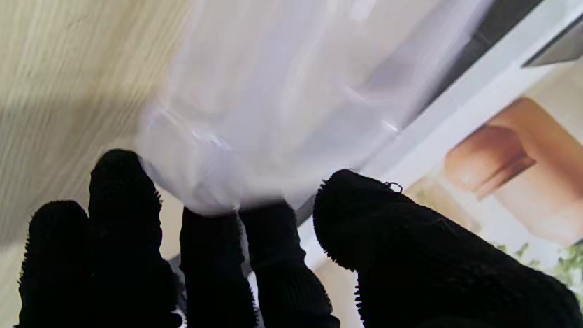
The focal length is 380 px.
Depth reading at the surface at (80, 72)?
12.6cm
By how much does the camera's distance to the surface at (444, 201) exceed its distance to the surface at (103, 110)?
27.9cm
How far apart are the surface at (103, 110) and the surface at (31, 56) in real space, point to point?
4.4cm
